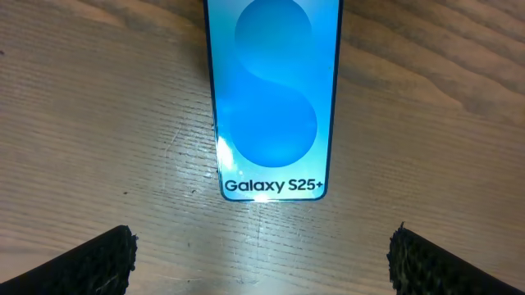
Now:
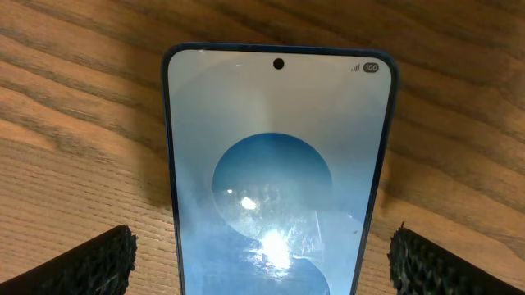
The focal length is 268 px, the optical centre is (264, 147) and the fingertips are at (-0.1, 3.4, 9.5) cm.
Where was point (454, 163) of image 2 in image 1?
[391, 18]
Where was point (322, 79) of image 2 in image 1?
out of view
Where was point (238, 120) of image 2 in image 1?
out of view
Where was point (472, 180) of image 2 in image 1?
[404, 30]
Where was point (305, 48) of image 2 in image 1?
out of view
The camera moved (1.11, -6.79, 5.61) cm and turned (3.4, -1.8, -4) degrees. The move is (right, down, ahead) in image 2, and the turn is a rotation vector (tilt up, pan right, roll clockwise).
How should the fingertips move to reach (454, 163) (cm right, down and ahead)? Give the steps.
Same point in image 1: (391, 18)
Lens distortion: small
With the camera's turn undone = (391, 18) rotated by (-3.4, 1.8, 4) degrees = (406, 44)
Shift in y = 44 − 163 = -119 px
Pixels from centre = 44 − 147 = -103 px
Depth = (focal length × move down − pixels from centre × move ahead) / shift = (268 × (-6.79) − (-103) × 5.61) / (-119) = (-1819.72 − (-577.83)) / (-119) = -1241.89 / (-119) = 10.4 cm
Right of the camera = (x − centre x) × depth / focal length = (454 − 264) × 10.4 / 268 = 7.4 cm
Down from the camera = (y − centre y) × depth / focal length = (163 − 147) × 10.4 / 268 = 0.6 cm
From the fingertips = (right, down, depth) − fingertips = (7.4, 0.6, 10.4) − (-0.1, 3.4, 9.5) = (7.5, -2.8, 0.9) cm
Would closing now pinch that exact spot? no
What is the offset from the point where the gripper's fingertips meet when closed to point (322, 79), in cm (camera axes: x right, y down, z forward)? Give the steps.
Same point in image 1: out of view, so can't triangulate
Estimated depth ≈ 8.6 cm
Right of the camera = (x − centre x) × depth / focal length = (322 − 264) × 8.6 / 268 = 1.9 cm
Down from the camera = (y − centre y) × depth / focal length = (79 − 147) × 8.6 / 268 = -2.2 cm
From the fingertips = (right, down, depth) − fingertips = (1.9, -2.2, 8.6) − (-0.1, 3.4, 9.5) = (2.0, -5.6, -0.9) cm
Would closing now pinch that exact spot? no
